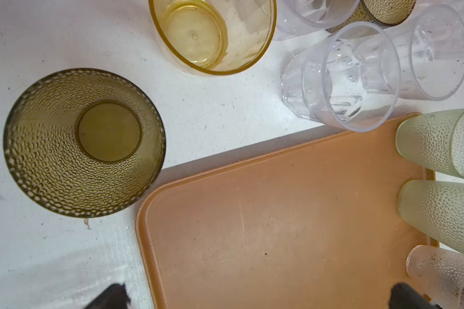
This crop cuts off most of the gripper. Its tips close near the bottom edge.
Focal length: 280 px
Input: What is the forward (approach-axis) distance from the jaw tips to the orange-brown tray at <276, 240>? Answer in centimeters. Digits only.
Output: 17.1
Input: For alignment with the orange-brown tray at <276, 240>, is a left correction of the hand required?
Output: no
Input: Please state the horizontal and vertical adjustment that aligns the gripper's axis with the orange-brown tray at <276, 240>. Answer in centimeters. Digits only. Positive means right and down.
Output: (2.3, 14.1)
